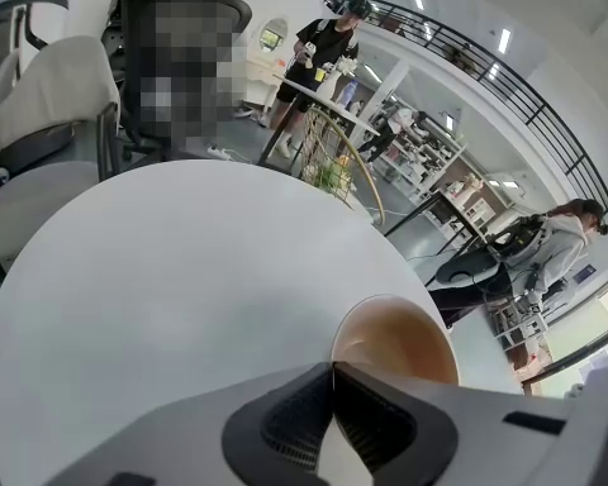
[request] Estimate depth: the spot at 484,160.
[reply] 3124 millimetres
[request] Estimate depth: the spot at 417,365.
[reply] 125 millimetres
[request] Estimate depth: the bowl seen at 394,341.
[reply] 137 millimetres
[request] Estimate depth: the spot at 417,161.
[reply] 3373 millimetres
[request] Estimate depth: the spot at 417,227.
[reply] 2809 millimetres
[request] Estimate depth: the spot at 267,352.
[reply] 125 millimetres
